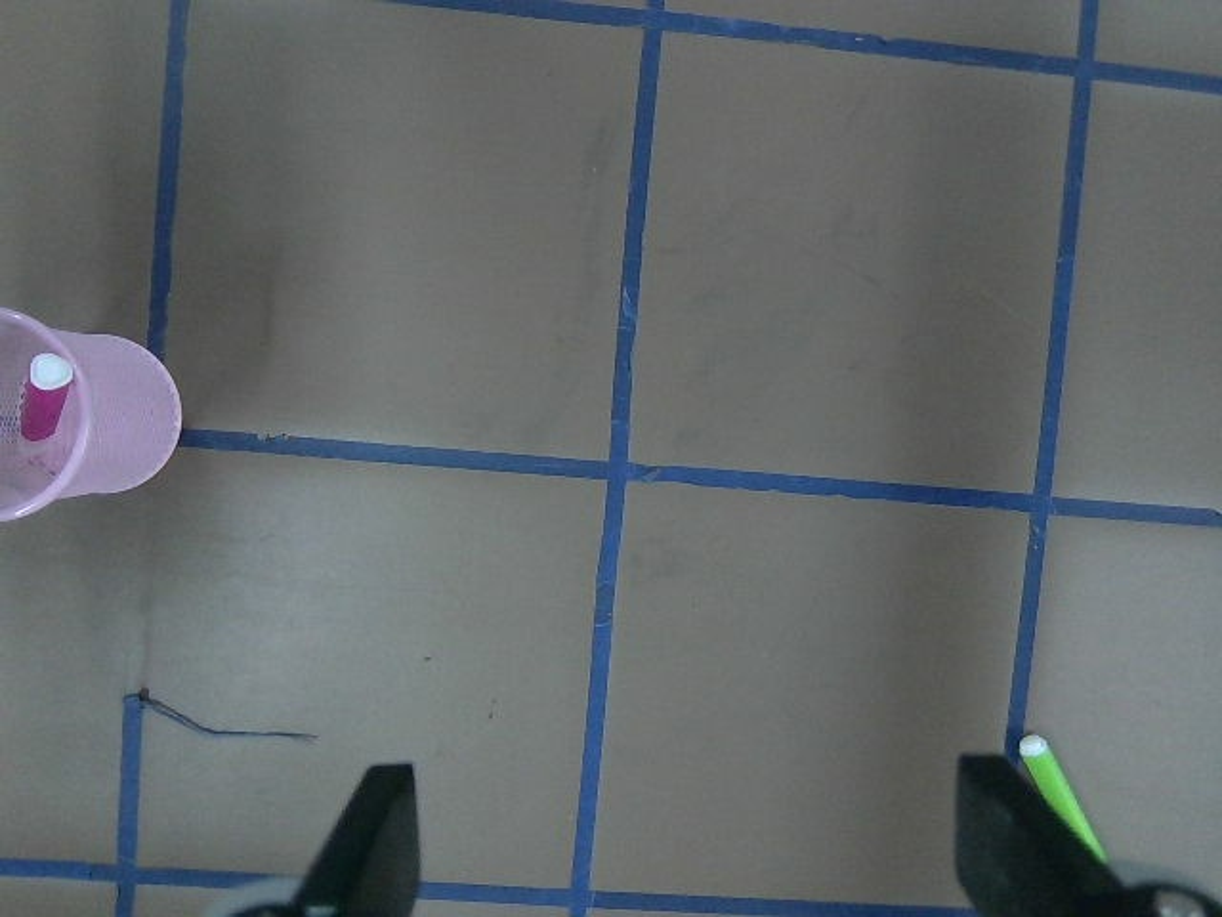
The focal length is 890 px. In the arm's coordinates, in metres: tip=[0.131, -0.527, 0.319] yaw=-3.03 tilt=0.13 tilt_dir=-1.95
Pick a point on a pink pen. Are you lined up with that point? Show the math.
Pink pen: pixel (48, 381)
Where the gripper would land: (603, 568)
Gap right in the image ≈ -0.225 m
Gap up in the image ≈ 0.096 m
Image right, in the arm's axes = (cos(yaw), sin(yaw)) = (cos(-3.03), sin(-3.03)) = (-0.994, -0.111)
Image up, in the arm's axes = (-sin(yaw), cos(yaw)) = (0.111, -0.994)
Move = gap right * image right + gap up * image up = -0.225 * (-0.994, -0.111) + 0.096 * (0.111, -0.994) = (0.234, -0.070) m
Goal = tip + move = (0.131, -0.527) + (0.234, -0.070) = (0.365, -0.597) m
Length of the move = sqrt(0.234^2 + (-0.070)^2) = 0.244 m
Lined up (within 0.02 m)? 0.244 >= 0.02, so no
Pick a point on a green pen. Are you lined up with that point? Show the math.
Green pen: pixel (1041, 763)
Where the gripper would land: (603, 568)
Gap right in the image ≈ 0.242 m
Gap up in the image ≈ -0.117 m
Image right, in the arm's axes = (cos(yaw), sin(yaw)) = (cos(-3.03), sin(-3.03)) = (-0.994, -0.111)
Image up, in the arm's axes = (-sin(yaw), cos(yaw)) = (0.111, -0.994)
Move = gap right * image right + gap up * image up = 0.242 * (-0.994, -0.111) + (-0.117) * (0.111, -0.994) = (-0.254, 0.089) m
Goal = tip + move = (0.131, -0.527) + (-0.254, 0.089) = (-0.123, -0.438) m
Length of the move = sqrt((-0.254)^2 + 0.089^2) = 0.269 m
Lined up (within 0.02 m)? 0.269 >= 0.02, so no
